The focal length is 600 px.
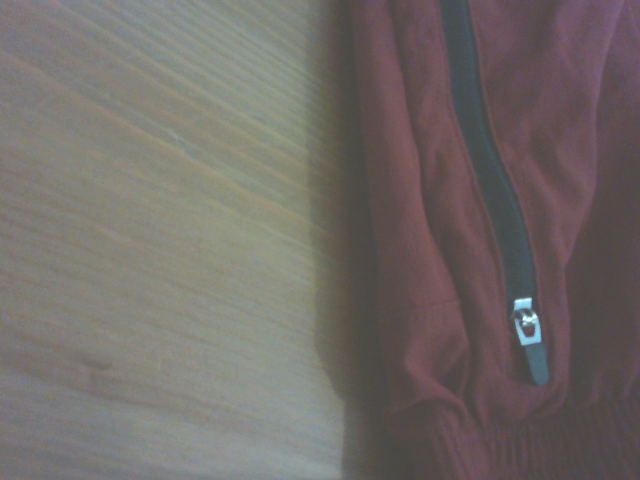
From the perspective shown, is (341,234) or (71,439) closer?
(71,439)

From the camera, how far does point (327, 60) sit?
16.1 cm

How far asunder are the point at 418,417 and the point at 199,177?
0.07 m

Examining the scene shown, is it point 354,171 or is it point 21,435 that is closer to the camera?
point 21,435

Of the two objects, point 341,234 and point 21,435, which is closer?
point 21,435

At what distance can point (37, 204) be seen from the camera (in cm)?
11.4

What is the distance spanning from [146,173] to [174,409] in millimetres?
49

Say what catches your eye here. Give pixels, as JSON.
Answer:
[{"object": "dark zipper", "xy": [495, 190]}, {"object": "shorts", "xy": [420, 200]}]

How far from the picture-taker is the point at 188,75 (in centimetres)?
13.7

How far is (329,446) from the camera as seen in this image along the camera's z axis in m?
0.14

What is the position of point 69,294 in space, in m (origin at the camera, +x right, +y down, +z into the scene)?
(-0.046, 0.009, 0.114)

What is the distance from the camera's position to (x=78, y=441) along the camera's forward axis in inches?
4.32

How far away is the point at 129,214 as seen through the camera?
123 millimetres

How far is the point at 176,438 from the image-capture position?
11.9 cm

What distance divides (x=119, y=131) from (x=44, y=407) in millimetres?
56

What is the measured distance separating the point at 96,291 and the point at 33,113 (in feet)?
0.12

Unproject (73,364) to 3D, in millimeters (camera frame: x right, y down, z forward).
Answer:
(-45, 22, 112)

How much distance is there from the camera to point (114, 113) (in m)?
0.13
